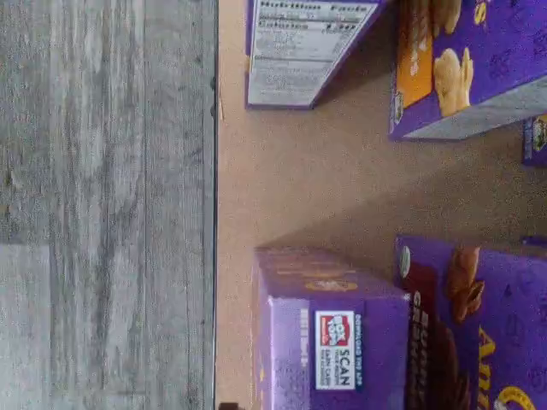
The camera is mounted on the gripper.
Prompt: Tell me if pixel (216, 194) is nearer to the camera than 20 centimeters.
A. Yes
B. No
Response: B

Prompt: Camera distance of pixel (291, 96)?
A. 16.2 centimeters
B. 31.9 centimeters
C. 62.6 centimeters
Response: B

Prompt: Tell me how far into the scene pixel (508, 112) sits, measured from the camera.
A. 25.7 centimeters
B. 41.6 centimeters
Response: A

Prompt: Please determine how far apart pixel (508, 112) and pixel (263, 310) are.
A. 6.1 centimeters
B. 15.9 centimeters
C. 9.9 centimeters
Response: B

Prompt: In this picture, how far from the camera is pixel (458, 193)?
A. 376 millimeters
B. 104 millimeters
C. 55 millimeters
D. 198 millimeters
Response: A

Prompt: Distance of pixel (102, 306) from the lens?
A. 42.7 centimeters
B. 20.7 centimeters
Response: A

